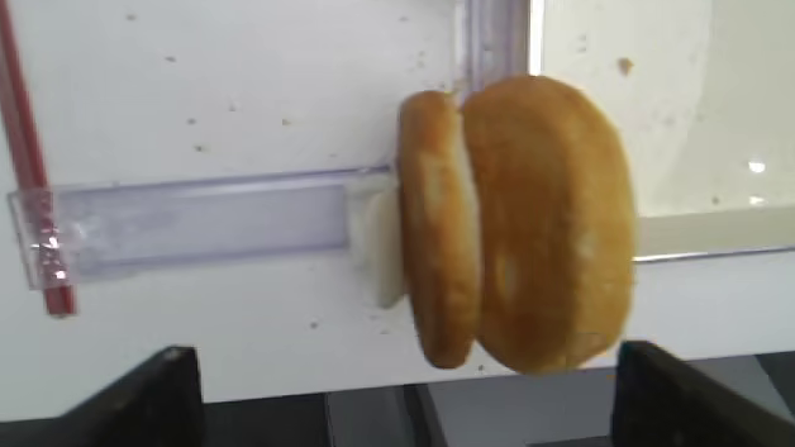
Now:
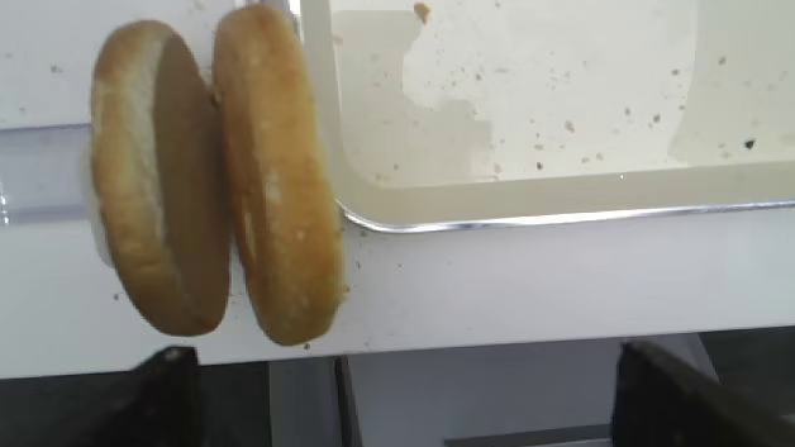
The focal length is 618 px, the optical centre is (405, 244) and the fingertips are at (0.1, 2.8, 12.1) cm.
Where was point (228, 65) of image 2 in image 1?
[511, 133]
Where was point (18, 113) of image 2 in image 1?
[244, 162]
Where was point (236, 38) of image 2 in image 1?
[546, 114]
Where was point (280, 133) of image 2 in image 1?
[600, 200]
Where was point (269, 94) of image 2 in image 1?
[591, 166]
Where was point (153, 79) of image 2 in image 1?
[466, 150]
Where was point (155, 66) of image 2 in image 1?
[463, 138]
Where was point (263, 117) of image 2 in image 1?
[586, 186]
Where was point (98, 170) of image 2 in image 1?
[438, 233]
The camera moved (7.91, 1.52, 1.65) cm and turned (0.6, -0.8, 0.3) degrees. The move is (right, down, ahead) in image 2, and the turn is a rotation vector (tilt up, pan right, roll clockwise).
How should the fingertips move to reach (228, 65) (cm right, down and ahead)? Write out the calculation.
Match in image 1: (511, 133)
Lens distortion: small
Without the rotation = (511, 133) rotated by (-0.6, 0.8, -0.3) degrees = (519, 139)
Shift in x = 519 - 228 = 291 px
Pixels from centre = 519 - 405 = 114 px
Depth = (focal length * move right - pixels from centre * move ahead) / shift = (618 * 7.91 - 114 * 1.65) / 291 = (4888.38 - 188.1) / 291 = 4700.28 / 291 = 16.2 cm
Right of the camera = (x - centre x) * depth / focal length = (228 - 405) * 16.2 / 618 = -4.6 cm
Down from the camera = (y - centre y) * depth / focal length = (65 - 244) * 16.2 / 618 = -4.7 cm
From the fingertips = (right, down, depth) - fingertips = (-4.6, -4.7, 16.2) - (0.1, 2.8, 12.1) = (-4.7, -7.5, 4.1) cm
Is that point where the fingertips would close? no
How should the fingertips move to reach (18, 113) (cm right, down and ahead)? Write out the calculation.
Match in image 1: (244, 162)
Lens distortion: small
Without the rotation = (244, 162) rotated by (-0.6, 0.8, -0.3) degrees = (253, 170)
Shift in x = 253 - 18 = 235 px
Pixels from centre = 253 - 405 = -152 px
Depth = (focal length * move right - pixels from centre * move ahead) / shift = (618 * 7.91 - (-152) * 1.65) / 235 = (4888.38 - (-250.8)) / 235 = 5139.18 / 235 = 21.9 cm
Right of the camera = (x - centre x) * depth / focal length = (18 - 405) * 21.9 / 618 = -13.7 cm
Down from the camera = (y - centre y) * depth / focal length = (113 - 244) * 21.9 / 618 = -4.6 cm
From the fingertips = (right, down, depth) - fingertips = (-13.7, -4.6, 21.9) - (0.1, 2.8, 12.1) = (-13.8, -7.4, 9.8) cm
Is that point where the fingertips would close? no
